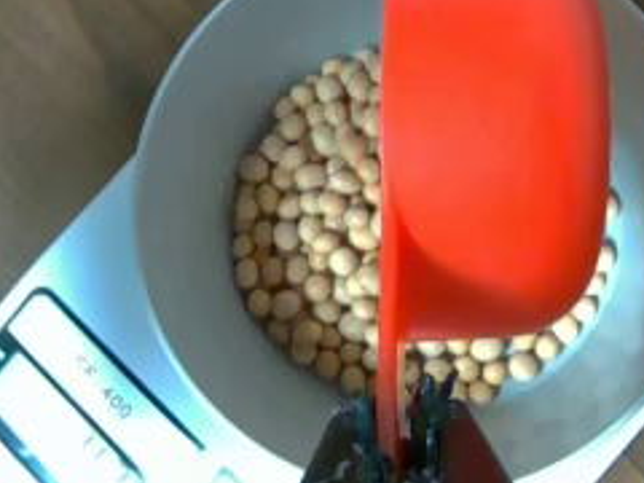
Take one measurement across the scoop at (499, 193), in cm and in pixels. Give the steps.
True size ~ 2.5 cm
Edges: (384, 192), (604, 195)
Apparent size = sqrt((604 - 384)**2 + (195 - 192)**2) = 220 px
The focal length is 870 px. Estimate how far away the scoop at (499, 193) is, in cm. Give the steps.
Distance = focal length * true size / apparent size = 870 * 2.5 / 220 = 9.9 cm
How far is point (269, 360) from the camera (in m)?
0.203
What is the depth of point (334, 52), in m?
0.217
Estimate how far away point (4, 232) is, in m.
0.272
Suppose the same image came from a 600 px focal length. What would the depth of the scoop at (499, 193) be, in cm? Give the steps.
Distance = focal length * true size / apparent size = 600 * 2.5 / 220 = 6.8 cm
